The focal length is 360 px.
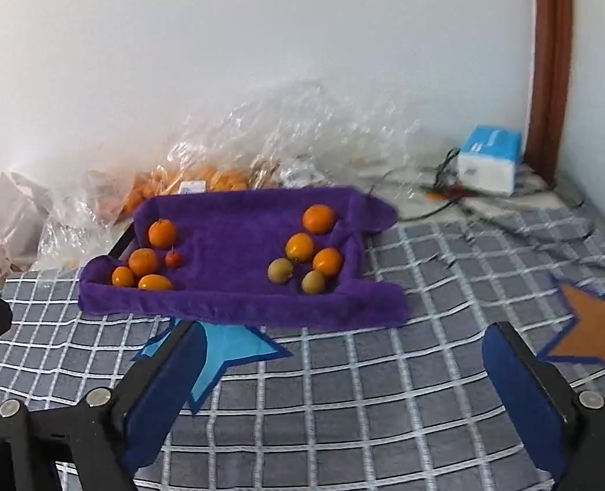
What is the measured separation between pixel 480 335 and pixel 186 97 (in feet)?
1.909

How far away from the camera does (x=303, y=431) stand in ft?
0.865

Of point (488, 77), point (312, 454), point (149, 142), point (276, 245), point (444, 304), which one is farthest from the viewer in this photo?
point (149, 142)

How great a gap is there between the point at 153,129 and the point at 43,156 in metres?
0.316

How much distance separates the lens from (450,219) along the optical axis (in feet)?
1.465

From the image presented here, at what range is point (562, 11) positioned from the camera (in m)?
0.380

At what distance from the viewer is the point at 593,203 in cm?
44.8

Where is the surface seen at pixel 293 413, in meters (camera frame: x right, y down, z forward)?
(-0.011, 0.142, 0.279)

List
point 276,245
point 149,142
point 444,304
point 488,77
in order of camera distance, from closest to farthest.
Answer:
point 444,304
point 276,245
point 488,77
point 149,142

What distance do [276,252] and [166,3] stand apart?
46.5 centimetres

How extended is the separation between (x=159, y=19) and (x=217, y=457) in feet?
2.069

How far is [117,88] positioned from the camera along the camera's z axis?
1.850 feet

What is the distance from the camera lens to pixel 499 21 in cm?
46.0

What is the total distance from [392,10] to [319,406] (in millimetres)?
566

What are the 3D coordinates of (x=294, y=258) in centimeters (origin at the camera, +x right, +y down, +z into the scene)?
(-1.0, 1.5, 40.9)

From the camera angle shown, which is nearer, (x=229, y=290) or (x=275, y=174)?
(x=229, y=290)

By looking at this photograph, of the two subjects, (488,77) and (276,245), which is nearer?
(276,245)

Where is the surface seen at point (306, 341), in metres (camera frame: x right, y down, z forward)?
(0.003, 0.093, 0.338)

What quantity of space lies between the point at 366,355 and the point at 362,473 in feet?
0.374

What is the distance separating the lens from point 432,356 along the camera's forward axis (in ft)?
0.969

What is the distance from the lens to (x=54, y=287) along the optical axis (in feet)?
1.451

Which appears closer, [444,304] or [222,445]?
[222,445]

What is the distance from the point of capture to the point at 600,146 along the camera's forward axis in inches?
15.97
